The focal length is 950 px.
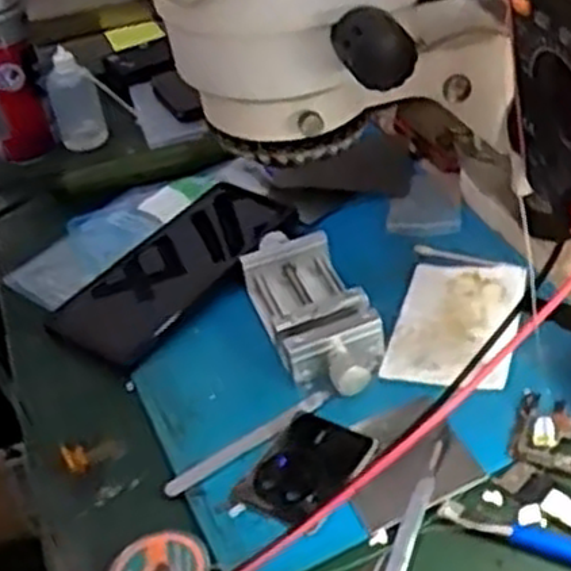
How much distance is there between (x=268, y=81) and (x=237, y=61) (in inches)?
0.73

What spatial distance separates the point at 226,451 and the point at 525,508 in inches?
6.32

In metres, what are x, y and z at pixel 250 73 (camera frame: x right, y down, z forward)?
(-0.016, -0.102, 0.455)

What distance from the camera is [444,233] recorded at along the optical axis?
65.1cm

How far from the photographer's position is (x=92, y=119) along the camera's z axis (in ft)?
2.669

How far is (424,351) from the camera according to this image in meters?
0.573

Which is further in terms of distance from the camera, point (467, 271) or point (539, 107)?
point (467, 271)

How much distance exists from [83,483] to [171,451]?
48 millimetres

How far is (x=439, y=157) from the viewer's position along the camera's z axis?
29.46 inches

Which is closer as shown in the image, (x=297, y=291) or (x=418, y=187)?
(x=297, y=291)

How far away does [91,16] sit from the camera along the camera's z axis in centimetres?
97.0

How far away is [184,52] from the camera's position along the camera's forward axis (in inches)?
18.10

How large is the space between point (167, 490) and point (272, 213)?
9.87 inches

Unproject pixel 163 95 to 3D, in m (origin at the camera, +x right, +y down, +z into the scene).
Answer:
(-0.105, -0.165, 0.835)

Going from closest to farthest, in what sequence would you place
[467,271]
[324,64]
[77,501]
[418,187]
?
[324,64], [77,501], [467,271], [418,187]

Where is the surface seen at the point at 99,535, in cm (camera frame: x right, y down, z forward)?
(-8.9, 12.1, 50.4)

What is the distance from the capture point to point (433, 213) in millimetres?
667

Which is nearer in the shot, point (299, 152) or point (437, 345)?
point (299, 152)

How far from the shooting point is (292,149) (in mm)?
491

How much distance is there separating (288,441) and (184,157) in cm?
30.0

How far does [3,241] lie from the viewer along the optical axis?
72.6cm

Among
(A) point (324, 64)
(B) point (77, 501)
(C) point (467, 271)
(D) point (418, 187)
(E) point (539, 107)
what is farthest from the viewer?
(D) point (418, 187)

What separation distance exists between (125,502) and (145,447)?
3.9 cm
